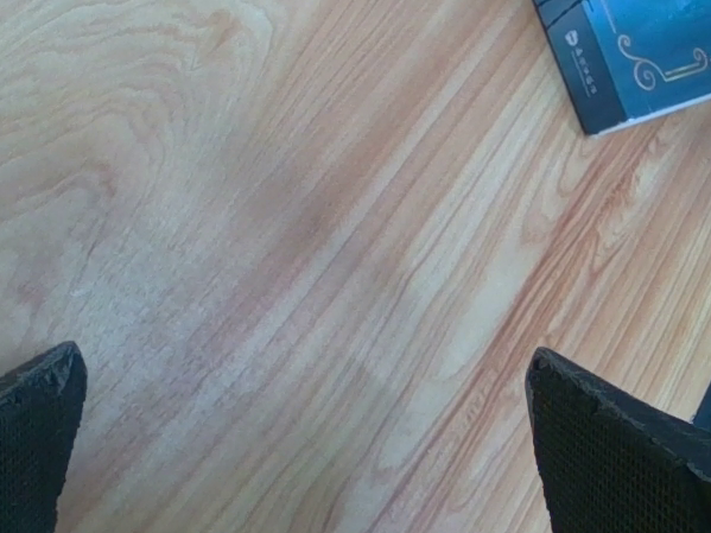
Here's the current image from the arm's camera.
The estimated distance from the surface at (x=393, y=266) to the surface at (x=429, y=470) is 5 cm.
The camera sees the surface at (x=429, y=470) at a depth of 19 cm.
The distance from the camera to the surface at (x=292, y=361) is 17 cm.
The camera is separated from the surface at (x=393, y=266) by 19 cm.
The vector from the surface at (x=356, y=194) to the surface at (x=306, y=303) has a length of 3 cm.
